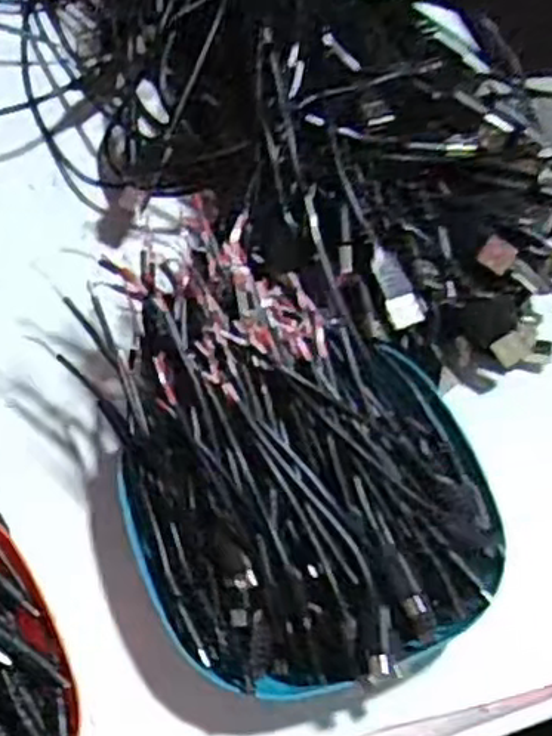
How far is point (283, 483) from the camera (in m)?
0.356
